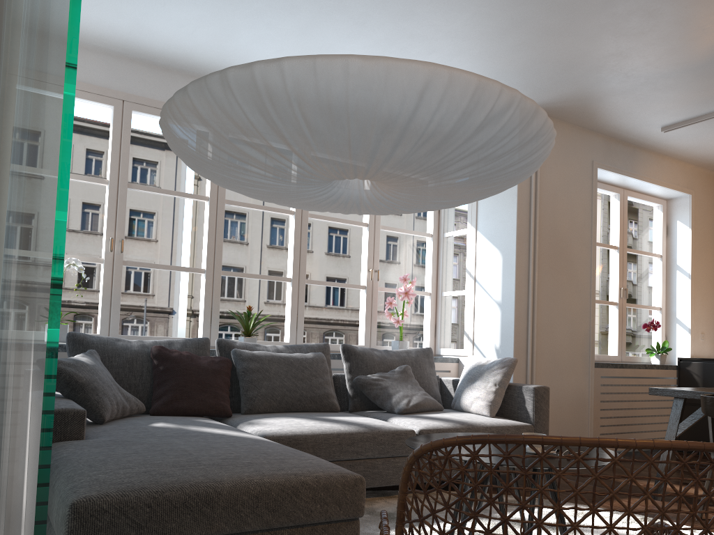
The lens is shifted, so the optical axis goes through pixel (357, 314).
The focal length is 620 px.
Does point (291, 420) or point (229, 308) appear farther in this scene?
point (229, 308)

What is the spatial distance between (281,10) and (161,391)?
7.52 ft

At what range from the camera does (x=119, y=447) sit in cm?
233

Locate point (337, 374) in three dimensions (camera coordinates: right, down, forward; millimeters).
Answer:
(-141, 431, 4383)

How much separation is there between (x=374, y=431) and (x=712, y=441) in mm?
1926

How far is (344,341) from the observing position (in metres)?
53.8

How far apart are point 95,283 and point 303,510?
5795cm

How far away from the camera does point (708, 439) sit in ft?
18.2

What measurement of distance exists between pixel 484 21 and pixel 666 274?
3.77 metres

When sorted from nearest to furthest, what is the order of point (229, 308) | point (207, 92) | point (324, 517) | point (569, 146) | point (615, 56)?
point (207, 92)
point (324, 517)
point (615, 56)
point (569, 146)
point (229, 308)

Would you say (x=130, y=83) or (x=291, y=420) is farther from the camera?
(x=130, y=83)

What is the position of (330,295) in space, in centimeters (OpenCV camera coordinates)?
(-236, -166, 5427)

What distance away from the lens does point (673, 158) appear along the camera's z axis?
232 inches

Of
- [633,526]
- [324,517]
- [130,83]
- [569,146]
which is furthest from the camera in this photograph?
[569,146]

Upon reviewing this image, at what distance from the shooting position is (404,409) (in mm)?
3964

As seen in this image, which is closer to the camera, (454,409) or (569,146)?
(454,409)

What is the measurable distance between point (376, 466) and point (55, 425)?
1.63 meters

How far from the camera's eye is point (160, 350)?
3.57m

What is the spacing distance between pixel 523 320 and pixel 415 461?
392cm

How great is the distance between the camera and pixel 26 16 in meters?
1.30

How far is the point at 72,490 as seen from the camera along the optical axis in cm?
178

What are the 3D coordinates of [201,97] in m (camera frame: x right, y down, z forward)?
(-0.47, -0.65, 1.86)

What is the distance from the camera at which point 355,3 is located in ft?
11.4
